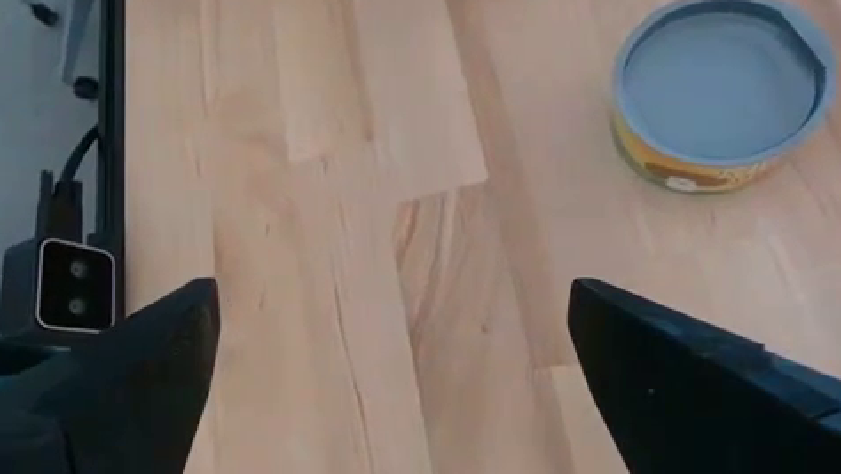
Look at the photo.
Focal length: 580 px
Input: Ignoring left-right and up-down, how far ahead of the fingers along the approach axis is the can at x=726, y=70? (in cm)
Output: Roughly 10.4cm.
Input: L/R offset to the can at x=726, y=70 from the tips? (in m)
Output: 0.119m to the right.
